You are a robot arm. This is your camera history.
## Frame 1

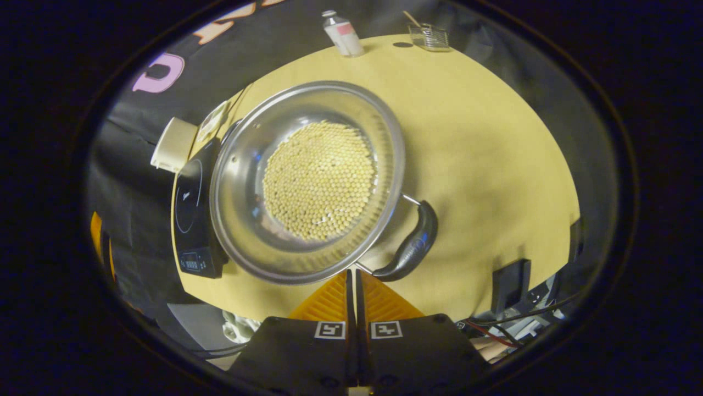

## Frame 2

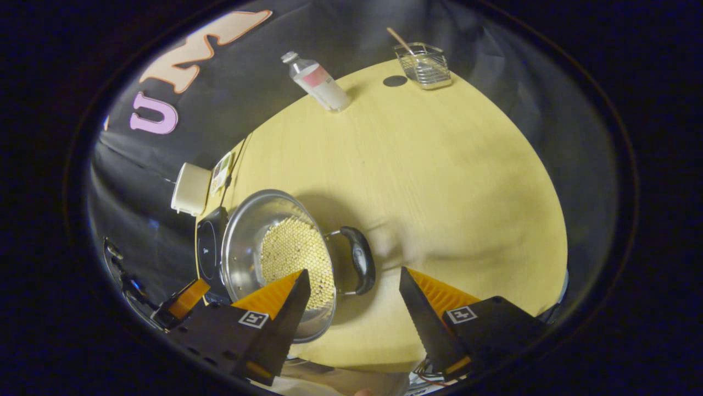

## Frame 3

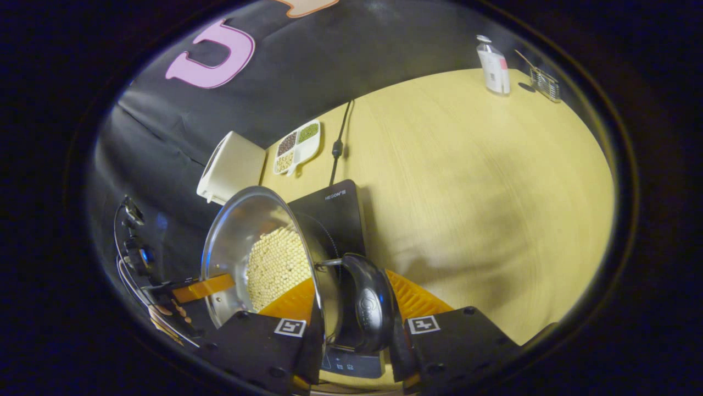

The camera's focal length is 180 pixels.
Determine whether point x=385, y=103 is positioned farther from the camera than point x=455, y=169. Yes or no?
Yes.
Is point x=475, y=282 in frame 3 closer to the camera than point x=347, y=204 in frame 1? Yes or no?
Yes.
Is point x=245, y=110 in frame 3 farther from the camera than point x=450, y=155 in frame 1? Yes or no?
Yes.
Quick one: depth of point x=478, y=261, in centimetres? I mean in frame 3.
13.9cm.
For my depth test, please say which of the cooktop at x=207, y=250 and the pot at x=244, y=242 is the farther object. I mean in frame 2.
The cooktop.
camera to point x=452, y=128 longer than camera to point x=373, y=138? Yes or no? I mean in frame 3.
No.
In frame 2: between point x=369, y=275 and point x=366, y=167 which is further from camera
Point x=366, y=167.
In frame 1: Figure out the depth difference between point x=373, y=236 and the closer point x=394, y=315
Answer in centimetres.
6.9cm.
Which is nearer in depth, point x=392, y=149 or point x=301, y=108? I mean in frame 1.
Point x=392, y=149.
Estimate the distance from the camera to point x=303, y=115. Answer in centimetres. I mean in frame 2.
39.4cm.
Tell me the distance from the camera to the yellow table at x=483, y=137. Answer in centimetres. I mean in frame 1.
18.3cm.
